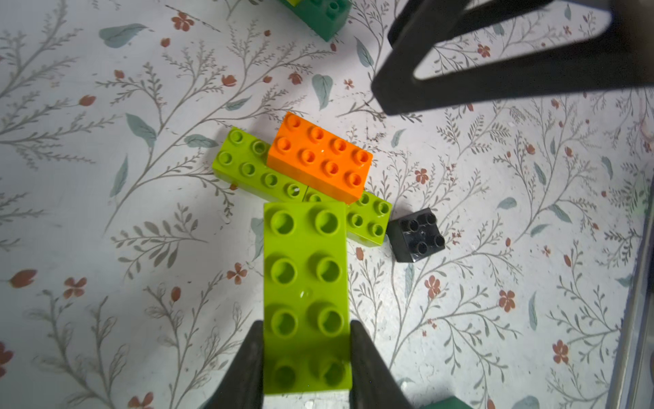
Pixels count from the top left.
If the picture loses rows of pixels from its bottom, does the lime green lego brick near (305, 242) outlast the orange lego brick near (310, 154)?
No

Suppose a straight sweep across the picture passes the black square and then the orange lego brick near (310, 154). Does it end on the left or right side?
Left

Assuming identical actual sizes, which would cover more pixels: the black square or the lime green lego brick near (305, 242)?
The lime green lego brick

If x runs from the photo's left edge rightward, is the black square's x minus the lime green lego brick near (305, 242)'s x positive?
Yes

